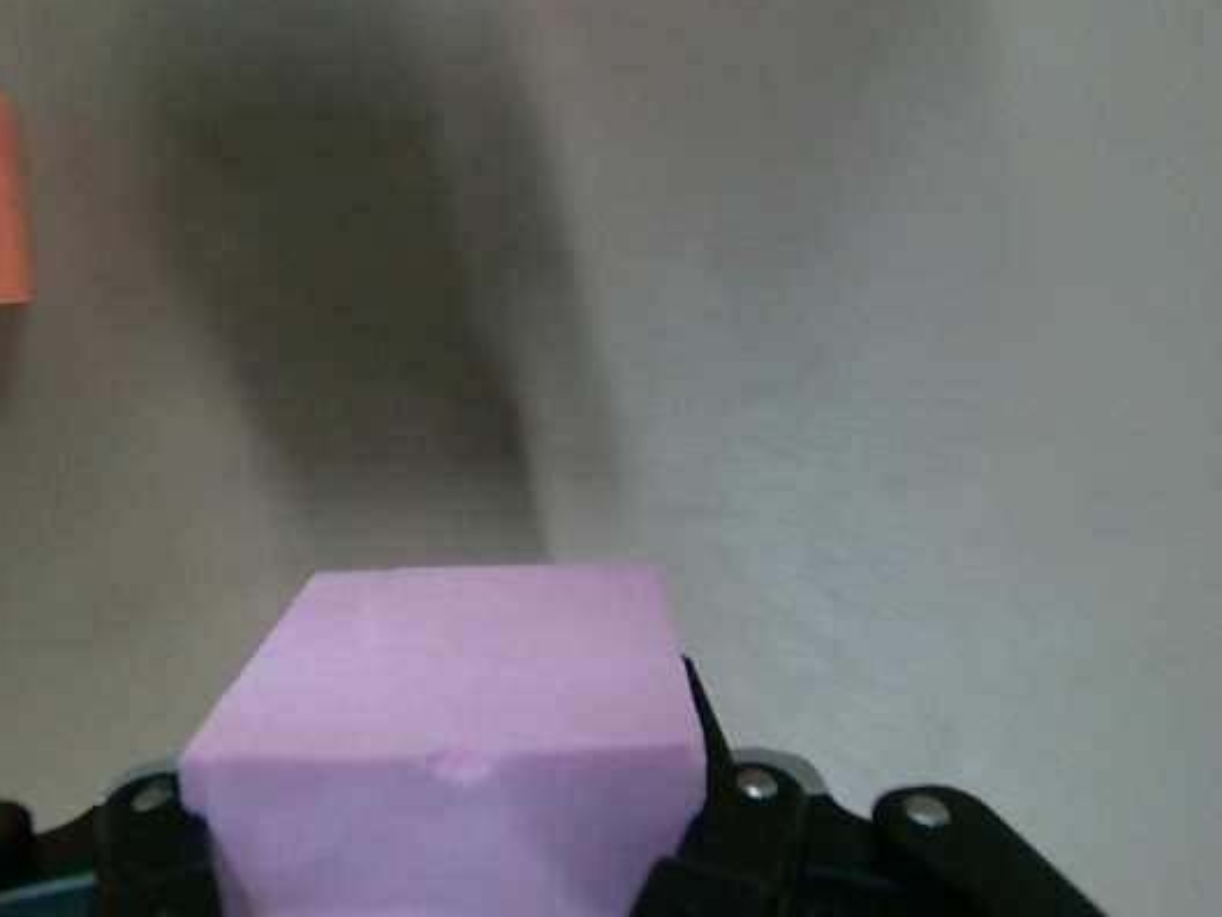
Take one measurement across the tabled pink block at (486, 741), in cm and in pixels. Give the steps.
True size ≈ 6.1 cm
Edge pixels: (193, 741), (702, 741)
Apparent size = 702 − 193 = 509 px
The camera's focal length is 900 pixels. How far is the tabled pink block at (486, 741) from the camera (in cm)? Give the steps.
Depth = focal length × true size / apparent size = 900 × 6.1 / 509 = 10.8 cm
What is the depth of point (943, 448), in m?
0.25
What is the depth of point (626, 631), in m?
0.13
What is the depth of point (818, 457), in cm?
25.3
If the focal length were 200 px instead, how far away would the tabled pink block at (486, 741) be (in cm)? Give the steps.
Depth = focal length × true size / apparent size = 200 × 6.1 / 509 = 2.4 cm
